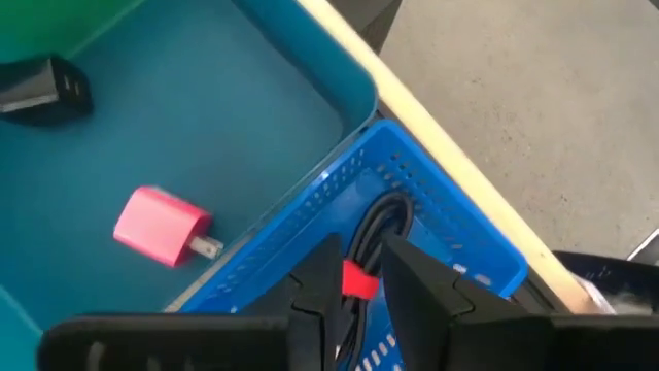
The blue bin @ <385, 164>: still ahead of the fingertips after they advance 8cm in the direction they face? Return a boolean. true
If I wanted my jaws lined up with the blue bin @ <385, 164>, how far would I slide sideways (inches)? Approximately 0.9in to the right.
